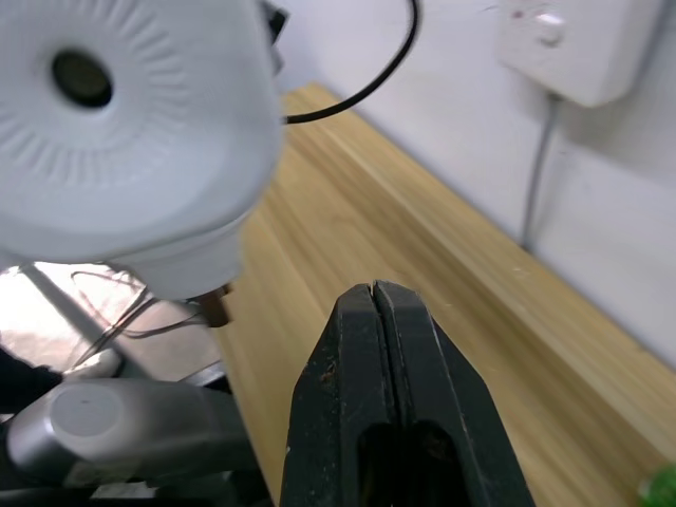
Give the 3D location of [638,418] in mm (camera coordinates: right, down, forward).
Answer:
(214, 119, 288)

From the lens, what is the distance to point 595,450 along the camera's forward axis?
0.280 metres

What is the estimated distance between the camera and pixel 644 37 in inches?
7.44

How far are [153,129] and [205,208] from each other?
0.051ft

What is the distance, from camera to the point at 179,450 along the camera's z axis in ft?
1.367

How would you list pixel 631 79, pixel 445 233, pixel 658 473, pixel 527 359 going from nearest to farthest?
pixel 631 79, pixel 658 473, pixel 527 359, pixel 445 233

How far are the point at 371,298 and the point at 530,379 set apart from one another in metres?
0.288

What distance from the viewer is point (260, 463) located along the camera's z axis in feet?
1.053

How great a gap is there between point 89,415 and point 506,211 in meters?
0.428

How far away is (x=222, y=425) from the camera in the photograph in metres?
0.482

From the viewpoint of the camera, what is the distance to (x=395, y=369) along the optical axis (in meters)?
0.067

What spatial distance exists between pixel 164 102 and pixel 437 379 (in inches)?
2.47

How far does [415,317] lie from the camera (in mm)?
76

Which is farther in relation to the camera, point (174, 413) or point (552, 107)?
point (174, 413)

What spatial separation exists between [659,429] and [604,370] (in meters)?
0.048

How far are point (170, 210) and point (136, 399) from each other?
0.408 metres

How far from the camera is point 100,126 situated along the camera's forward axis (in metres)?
0.070

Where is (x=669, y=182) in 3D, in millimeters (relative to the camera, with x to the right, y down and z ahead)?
(195, -41, 238)

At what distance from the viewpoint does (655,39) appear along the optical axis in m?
0.212

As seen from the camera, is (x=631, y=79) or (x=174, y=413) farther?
(x=174, y=413)

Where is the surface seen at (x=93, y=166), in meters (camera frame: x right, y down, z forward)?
(-0.042, -0.015, 0.071)

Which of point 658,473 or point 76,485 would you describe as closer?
point 658,473

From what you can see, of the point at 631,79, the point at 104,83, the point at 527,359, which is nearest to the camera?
the point at 104,83
